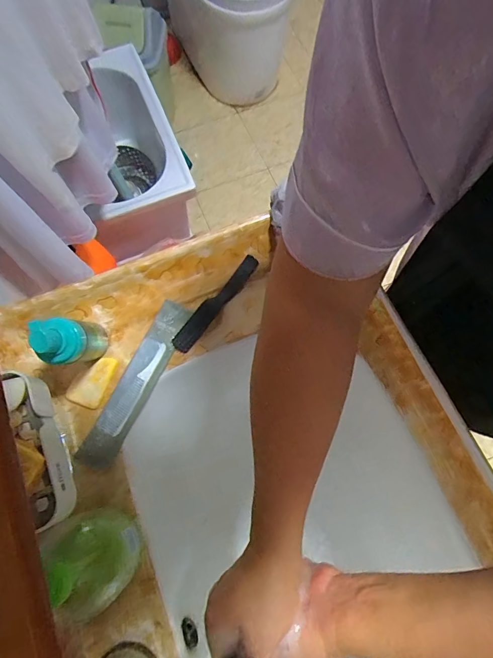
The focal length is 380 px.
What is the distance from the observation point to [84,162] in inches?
25.50

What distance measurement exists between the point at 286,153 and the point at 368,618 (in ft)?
5.726

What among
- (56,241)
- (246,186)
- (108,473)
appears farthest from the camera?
(246,186)

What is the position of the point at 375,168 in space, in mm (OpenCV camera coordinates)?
(68, -85, 203)

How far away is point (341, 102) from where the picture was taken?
0.643 feet

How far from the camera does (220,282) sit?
514 millimetres

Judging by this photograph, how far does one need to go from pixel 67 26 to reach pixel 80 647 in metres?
0.761

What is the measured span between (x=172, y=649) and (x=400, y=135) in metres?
0.489

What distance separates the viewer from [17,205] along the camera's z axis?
497 millimetres

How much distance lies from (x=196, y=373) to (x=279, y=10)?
1450mm

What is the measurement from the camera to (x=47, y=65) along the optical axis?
554 millimetres

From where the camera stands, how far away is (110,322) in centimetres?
48.9

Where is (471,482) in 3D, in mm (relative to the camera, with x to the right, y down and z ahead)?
(243, 166, 416)

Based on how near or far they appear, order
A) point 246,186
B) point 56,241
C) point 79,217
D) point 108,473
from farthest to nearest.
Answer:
point 246,186, point 79,217, point 56,241, point 108,473

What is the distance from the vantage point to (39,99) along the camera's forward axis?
1.669ft

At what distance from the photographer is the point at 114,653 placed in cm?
36.8

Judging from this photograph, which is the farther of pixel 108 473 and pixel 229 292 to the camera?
pixel 229 292

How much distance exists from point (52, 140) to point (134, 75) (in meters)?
0.764

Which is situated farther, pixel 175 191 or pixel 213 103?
pixel 213 103

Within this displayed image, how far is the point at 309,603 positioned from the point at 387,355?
0.895 feet

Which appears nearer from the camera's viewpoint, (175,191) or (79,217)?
(79,217)

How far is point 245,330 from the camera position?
49.7 cm

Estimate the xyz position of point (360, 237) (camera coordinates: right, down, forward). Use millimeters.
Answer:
(68, -55, 230)
